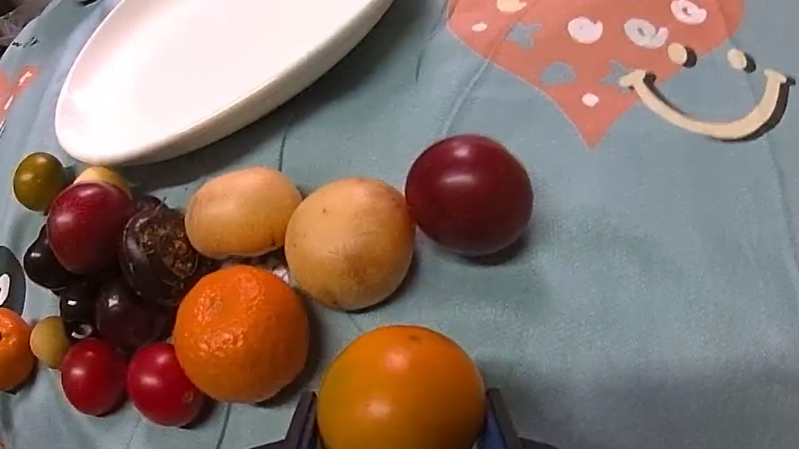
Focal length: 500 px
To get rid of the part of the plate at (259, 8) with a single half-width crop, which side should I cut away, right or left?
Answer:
Left.
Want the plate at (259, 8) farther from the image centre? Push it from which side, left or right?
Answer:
Right.
